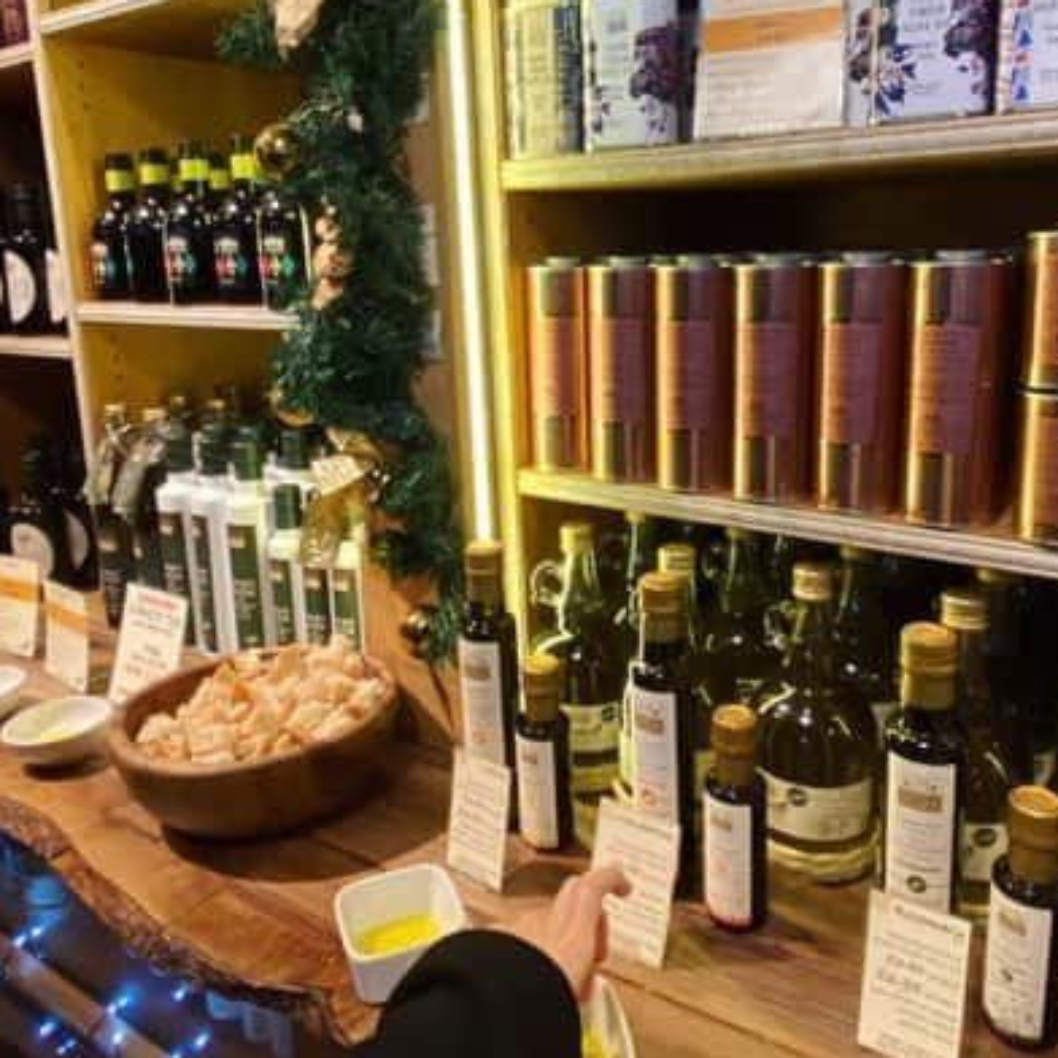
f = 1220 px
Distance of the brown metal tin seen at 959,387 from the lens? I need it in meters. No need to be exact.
0.86 meters
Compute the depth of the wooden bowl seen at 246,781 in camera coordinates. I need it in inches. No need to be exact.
39 inches
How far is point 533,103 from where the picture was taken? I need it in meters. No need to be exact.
1.02 meters
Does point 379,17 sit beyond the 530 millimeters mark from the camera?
Yep
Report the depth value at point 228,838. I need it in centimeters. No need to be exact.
103 centimeters
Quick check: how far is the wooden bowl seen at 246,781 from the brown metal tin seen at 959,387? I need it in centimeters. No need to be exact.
64 centimeters
